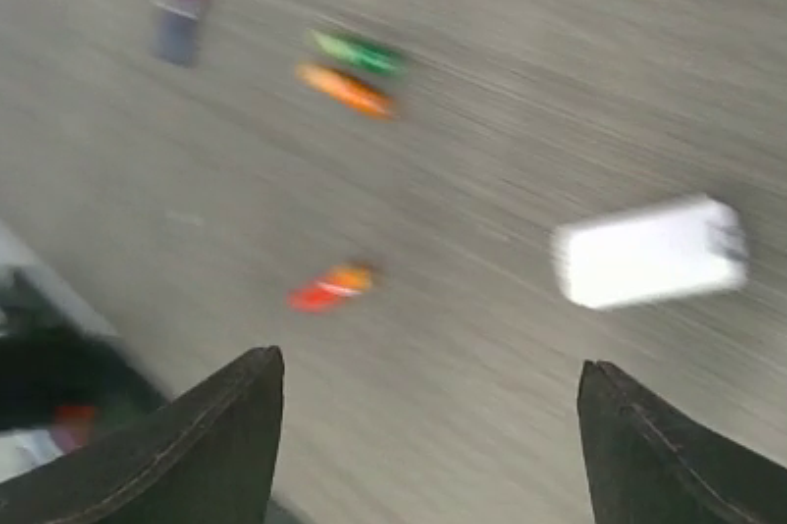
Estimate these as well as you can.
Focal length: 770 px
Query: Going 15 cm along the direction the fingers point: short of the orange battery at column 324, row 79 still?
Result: yes
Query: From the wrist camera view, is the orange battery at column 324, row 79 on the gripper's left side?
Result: yes
